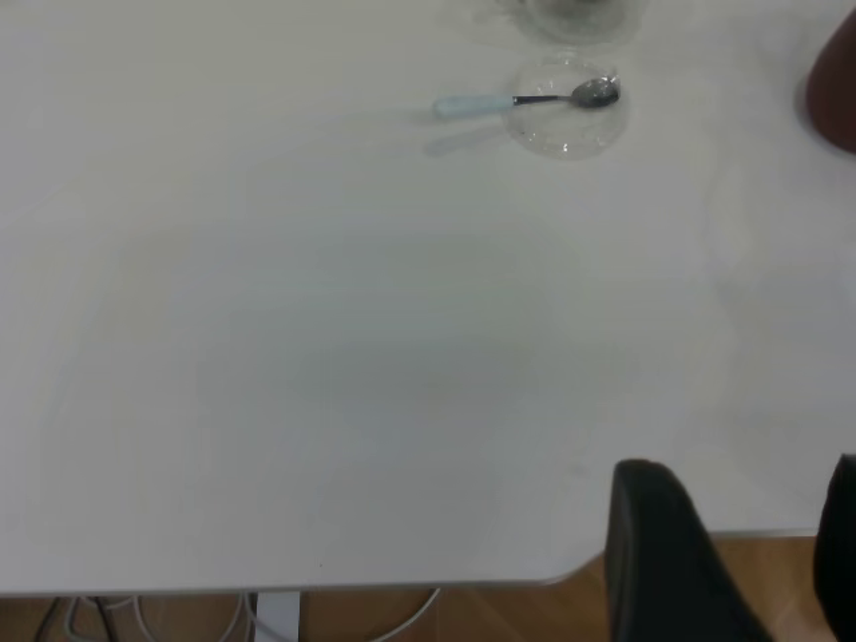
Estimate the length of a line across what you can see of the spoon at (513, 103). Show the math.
True size ≈ 13.3 cm
Edge pixels: (435, 114), (620, 90)
Apparent size = √((620 − 435)² + (114 − 90)²) = 187 px
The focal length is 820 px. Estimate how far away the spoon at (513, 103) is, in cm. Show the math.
Depth = focal length × true size / apparent size = 820 × 13.3 / 187 = 58.3 cm
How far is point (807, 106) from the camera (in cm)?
58.6
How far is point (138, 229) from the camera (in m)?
0.537
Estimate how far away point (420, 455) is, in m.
0.475
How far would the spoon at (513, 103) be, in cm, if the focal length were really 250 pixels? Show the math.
Depth = focal length × true size / apparent size = 250 × 13.3 / 187 = 17.8 cm
